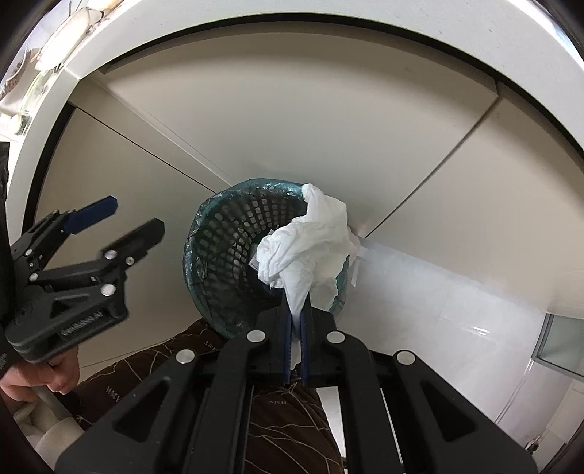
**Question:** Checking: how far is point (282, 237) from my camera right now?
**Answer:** approximately 4.2 inches

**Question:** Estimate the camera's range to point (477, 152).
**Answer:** approximately 4.8 inches

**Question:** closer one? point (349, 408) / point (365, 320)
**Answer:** point (349, 408)

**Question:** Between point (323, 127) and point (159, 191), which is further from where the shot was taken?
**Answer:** point (159, 191)

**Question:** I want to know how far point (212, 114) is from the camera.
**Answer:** approximately 9.0 inches

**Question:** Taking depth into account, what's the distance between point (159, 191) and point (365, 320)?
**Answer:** approximately 30.8 inches

